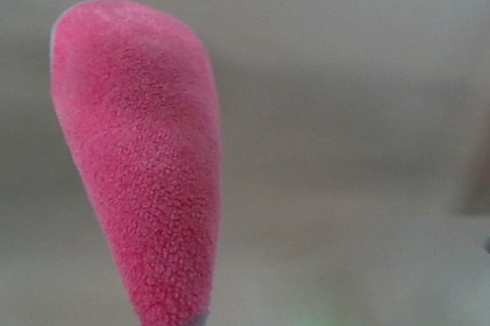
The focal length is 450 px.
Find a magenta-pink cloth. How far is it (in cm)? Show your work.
Location: (133, 80)
Edge pixels: (89, 196), (220, 150)
Apparent size = sqrt((220 - 89)^2 + (196 - 150)^2) = 139 px
Physical size: about 4.9 cm
Depth = focal length * physical size / apparent size = 450 * 4.9 / 139 = 15.9 cm
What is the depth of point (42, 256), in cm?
54.4
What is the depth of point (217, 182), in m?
0.16
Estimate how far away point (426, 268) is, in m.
0.76
